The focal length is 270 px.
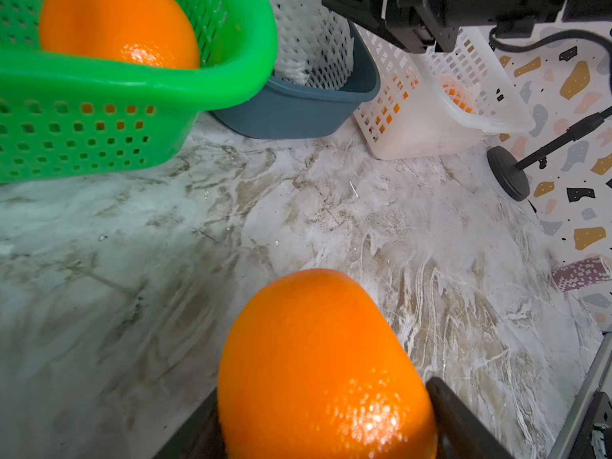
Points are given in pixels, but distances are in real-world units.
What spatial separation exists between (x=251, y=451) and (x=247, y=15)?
0.526 ft

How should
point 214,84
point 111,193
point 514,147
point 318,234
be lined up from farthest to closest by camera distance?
point 514,147 → point 318,234 → point 111,193 → point 214,84

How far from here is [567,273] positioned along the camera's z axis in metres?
0.415

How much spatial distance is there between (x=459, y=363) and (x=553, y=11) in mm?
250

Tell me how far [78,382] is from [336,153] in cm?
24.4

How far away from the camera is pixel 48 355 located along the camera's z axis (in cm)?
12.7

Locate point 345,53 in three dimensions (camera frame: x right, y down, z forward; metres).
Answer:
(0.035, -0.144, 0.240)

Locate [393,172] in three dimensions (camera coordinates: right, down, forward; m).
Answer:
(0.105, -0.063, 0.318)

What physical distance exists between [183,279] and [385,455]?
139 mm

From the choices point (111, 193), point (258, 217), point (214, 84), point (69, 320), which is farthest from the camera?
point (258, 217)

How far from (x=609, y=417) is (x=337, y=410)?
51.4cm

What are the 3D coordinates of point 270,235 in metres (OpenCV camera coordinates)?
(-0.025, 0.005, 0.204)

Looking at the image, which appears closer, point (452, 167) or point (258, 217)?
point (258, 217)

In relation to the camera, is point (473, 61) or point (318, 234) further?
point (473, 61)

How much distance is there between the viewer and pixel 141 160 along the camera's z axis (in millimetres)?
164

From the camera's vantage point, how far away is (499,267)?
354 millimetres

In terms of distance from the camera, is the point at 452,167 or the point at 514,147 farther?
the point at 514,147

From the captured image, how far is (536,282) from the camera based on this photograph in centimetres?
39.3

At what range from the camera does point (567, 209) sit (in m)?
0.513

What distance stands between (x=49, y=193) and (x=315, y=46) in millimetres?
209

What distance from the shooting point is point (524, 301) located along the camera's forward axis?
1.153ft

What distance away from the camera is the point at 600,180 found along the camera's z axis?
47.2 centimetres

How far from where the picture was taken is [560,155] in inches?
20.31
